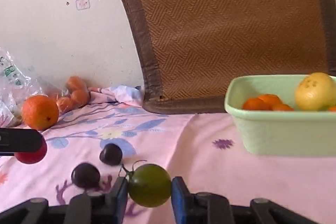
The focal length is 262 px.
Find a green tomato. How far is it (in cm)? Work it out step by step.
Location: (149, 185)
Endpoints: (145, 163), (152, 207)
Size in pixels = √((152 - 145)² + (207 - 163)²) = 45 px
Physical size ≈ 2.5 cm
Distance = focal length × physical size / size in pixels = 262 × 2.5 / 45 = 14.6 cm
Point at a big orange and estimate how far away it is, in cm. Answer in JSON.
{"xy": [39, 112], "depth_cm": 41.5}
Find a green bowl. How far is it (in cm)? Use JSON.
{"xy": [300, 135], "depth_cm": 21.9}
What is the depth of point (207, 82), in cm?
46.8
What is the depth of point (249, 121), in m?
0.235
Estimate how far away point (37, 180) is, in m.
0.279
